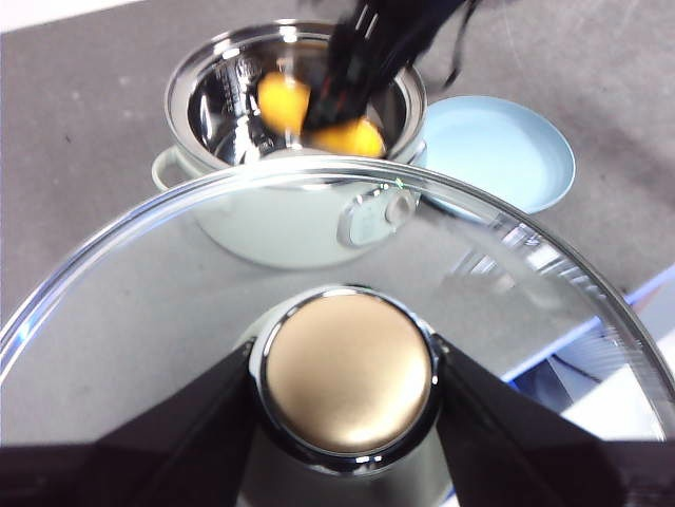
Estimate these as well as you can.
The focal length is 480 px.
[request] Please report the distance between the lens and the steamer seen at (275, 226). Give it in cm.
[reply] 41.7 centimetres
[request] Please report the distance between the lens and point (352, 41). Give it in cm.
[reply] 40.4 centimetres
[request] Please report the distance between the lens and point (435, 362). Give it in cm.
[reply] 11.1 centimetres
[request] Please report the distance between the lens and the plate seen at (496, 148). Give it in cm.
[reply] 59.4 centimetres
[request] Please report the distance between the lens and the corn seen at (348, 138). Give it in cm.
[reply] 46.8 centimetres
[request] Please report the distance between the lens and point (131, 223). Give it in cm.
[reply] 16.8 centimetres
